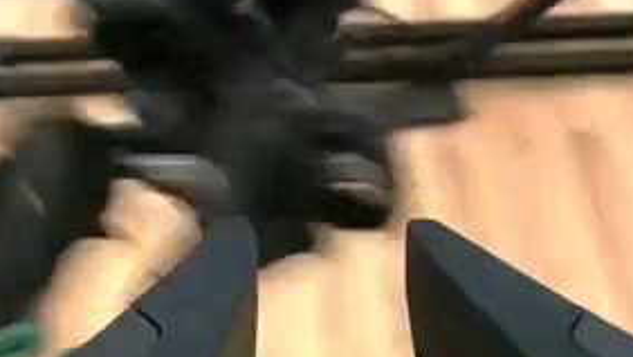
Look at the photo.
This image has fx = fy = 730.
Query: What's the distance to pixel <349, 344> from the camera position?
Result: That's 52.9 centimetres.
Query: Taking depth into account, what's the distance between pixel <564, 196> and pixel <483, 315>?
Result: Around 55.1 centimetres.
Query: If I'm looking through this camera, how far away is pixel <151, 218>?
Result: I'd estimate 60.4 centimetres.
Query: Am I right that pixel <483, 315> is closer to the camera than pixel <564, 196>, or not? Return a boolean.
Result: true
Query: How far does pixel <598, 104> lie from the point of view of this shot?
Result: Estimated at 66.0 centimetres.
